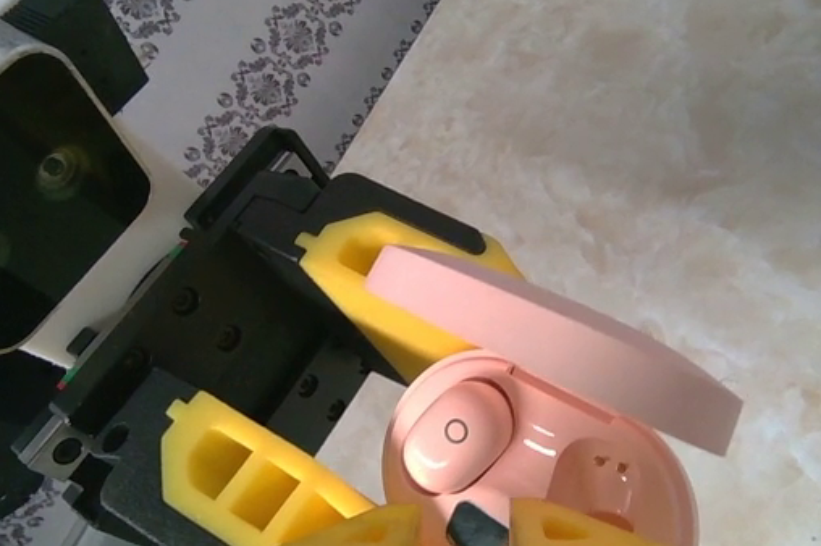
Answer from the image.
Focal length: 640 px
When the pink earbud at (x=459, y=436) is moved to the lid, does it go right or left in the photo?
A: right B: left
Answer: A
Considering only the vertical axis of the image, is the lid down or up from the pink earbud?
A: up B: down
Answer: A
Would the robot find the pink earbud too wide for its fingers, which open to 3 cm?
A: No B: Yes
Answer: A
